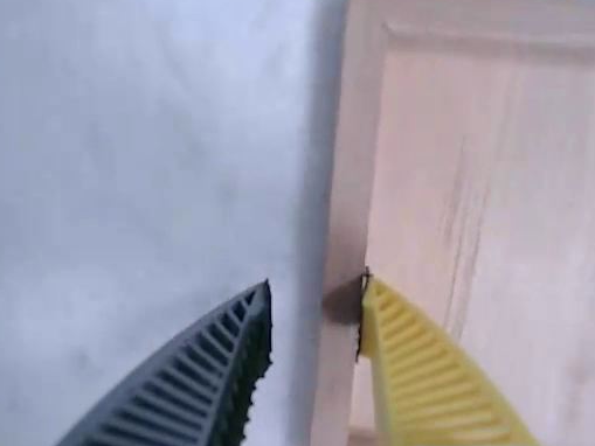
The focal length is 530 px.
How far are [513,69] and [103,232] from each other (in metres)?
0.102

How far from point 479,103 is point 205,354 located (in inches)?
3.12

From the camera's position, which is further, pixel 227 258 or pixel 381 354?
pixel 227 258

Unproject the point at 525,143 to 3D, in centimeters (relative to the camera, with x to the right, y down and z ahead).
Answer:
(5.2, -1.8, 11.9)

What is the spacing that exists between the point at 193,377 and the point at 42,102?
0.240 ft

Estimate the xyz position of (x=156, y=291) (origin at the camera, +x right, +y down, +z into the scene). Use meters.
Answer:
(-0.035, 0.017, 0.133)

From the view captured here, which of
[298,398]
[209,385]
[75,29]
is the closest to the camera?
[209,385]

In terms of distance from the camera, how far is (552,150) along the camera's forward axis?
119mm

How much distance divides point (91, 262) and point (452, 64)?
9.7 cm

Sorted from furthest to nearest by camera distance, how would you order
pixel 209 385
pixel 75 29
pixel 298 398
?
pixel 298 398, pixel 75 29, pixel 209 385

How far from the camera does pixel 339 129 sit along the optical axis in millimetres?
116

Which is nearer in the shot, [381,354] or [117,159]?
[381,354]

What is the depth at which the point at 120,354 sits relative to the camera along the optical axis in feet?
0.452

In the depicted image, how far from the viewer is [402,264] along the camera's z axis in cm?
12.8

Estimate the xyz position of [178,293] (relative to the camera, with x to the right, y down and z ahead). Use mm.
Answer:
(-30, 18, 132)

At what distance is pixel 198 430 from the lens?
3.32 inches

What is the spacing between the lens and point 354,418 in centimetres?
13.8

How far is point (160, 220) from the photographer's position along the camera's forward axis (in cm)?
12.8

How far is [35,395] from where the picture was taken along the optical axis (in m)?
0.142

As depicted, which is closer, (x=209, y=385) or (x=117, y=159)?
(x=209, y=385)

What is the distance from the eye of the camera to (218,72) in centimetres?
11.8

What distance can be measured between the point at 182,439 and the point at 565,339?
0.096m

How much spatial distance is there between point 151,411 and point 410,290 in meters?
0.068
